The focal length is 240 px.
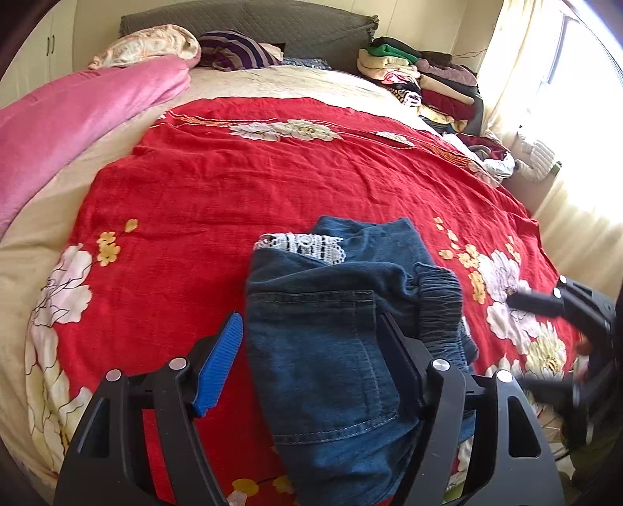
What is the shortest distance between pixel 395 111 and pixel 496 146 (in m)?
1.079

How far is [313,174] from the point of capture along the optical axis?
0.302 meters

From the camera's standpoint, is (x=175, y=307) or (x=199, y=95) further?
(x=199, y=95)

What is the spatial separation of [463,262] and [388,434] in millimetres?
234

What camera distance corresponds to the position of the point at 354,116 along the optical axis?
55.6cm

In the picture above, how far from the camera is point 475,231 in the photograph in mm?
322

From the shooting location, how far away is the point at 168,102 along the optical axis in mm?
522

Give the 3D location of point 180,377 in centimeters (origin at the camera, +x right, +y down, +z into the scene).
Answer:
(-4.3, 4.0, 6.4)

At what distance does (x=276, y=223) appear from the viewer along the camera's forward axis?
238mm

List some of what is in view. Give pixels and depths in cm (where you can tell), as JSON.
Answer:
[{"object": "blue denim pants", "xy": [331, 331], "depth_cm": 14.1}, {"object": "red flowered bedspread", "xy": [233, 187], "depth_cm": 25.6}, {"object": "pink quilt", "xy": [78, 116]}]

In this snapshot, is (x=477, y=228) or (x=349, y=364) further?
(x=477, y=228)

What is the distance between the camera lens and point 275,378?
12.1 centimetres

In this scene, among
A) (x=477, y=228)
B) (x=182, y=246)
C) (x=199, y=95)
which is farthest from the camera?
(x=199, y=95)

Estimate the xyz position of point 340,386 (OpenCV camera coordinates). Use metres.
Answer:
(0.018, 0.073, 0.119)

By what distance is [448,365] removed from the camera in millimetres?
67

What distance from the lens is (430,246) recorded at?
0.884ft

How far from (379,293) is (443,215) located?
0.848 feet

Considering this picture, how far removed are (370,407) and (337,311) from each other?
0.063 meters
